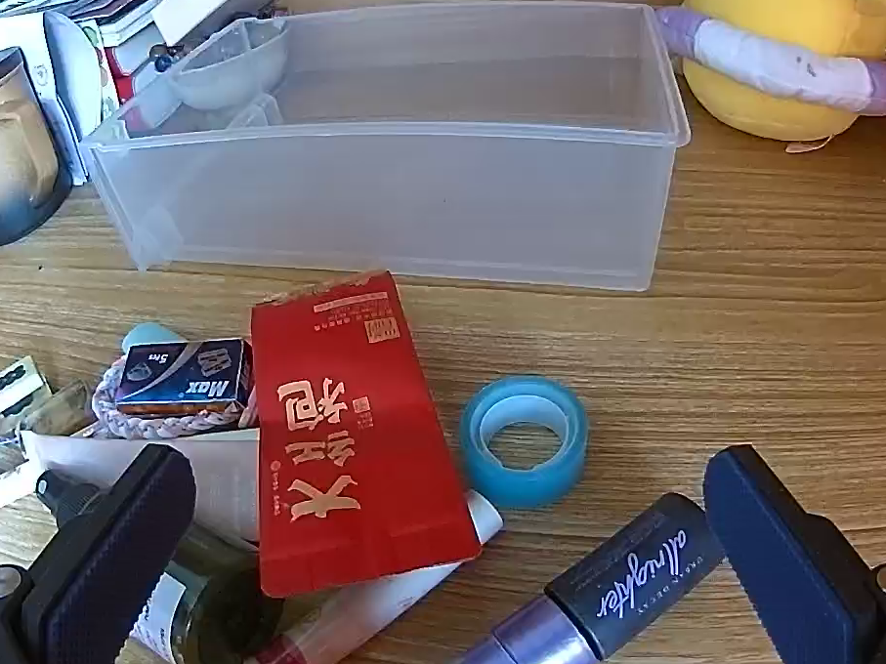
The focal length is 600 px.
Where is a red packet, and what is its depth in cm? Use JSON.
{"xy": [358, 483], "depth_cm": 15.3}
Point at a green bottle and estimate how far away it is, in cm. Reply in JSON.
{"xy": [206, 616], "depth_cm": 12.1}
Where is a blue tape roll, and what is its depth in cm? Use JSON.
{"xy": [516, 400], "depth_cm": 18.8}
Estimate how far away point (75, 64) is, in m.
0.343
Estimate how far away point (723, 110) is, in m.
0.295
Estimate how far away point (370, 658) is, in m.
0.142
